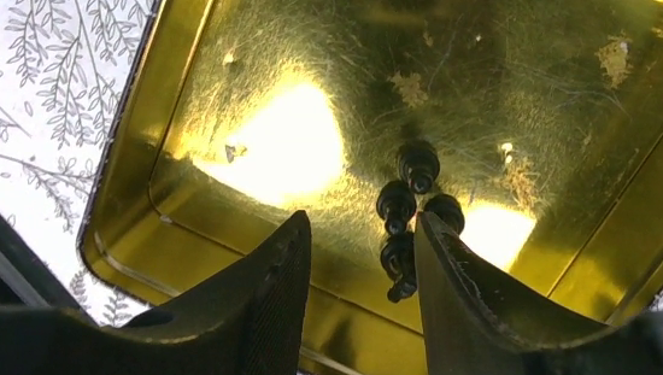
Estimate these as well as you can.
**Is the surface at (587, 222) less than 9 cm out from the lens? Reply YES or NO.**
NO

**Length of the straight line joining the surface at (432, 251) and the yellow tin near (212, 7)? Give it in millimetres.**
130 mm

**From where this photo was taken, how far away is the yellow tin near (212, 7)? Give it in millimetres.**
189 mm

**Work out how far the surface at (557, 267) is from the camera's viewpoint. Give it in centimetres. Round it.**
21 cm

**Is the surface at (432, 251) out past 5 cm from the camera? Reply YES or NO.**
YES

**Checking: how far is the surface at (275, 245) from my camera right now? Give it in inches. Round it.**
5 in

